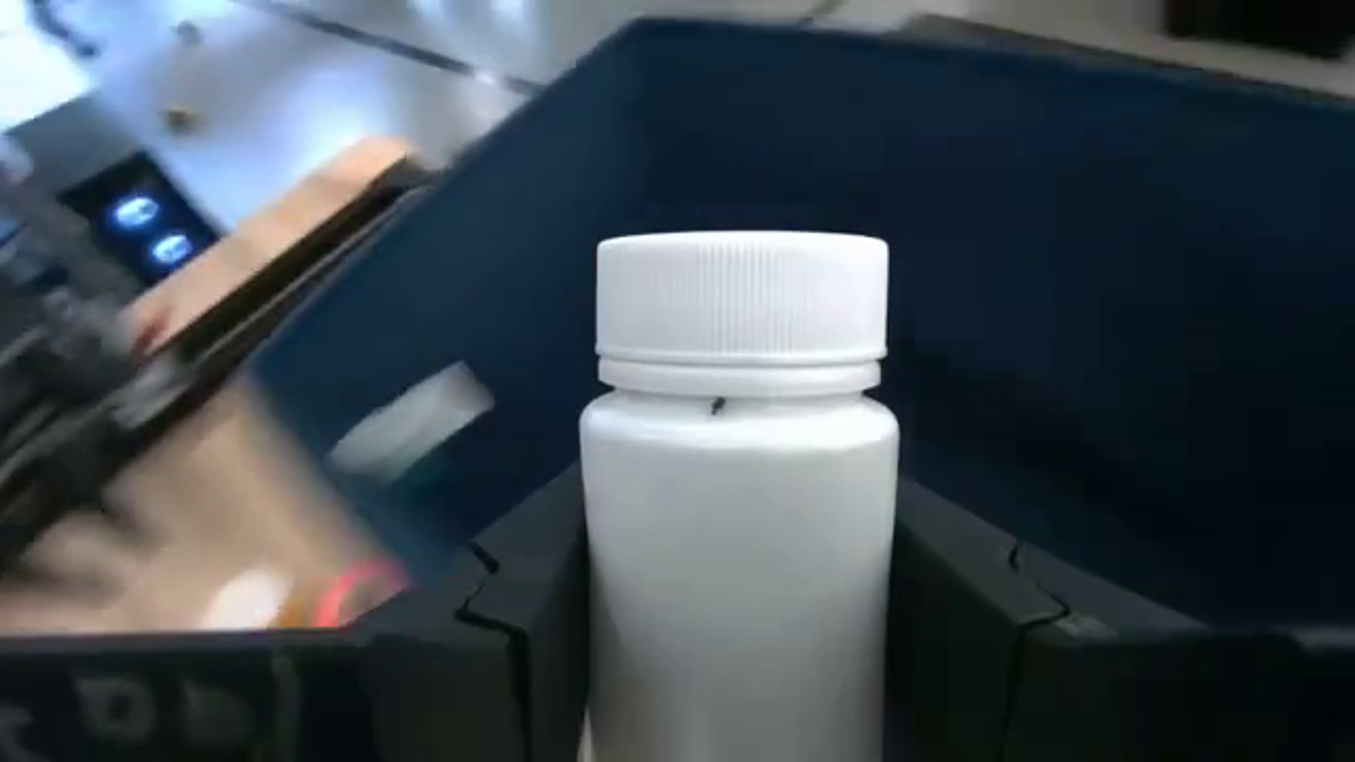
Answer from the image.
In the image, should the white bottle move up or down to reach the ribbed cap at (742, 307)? Up.
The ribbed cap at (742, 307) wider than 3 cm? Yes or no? No.
